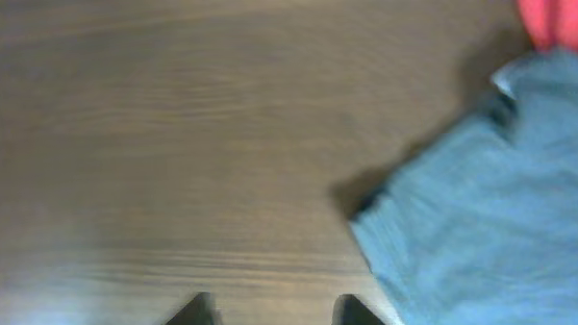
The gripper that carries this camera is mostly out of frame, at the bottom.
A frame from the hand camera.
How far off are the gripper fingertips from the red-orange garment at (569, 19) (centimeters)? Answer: Around 34.8 centimeters to the red-orange garment at (569, 19).
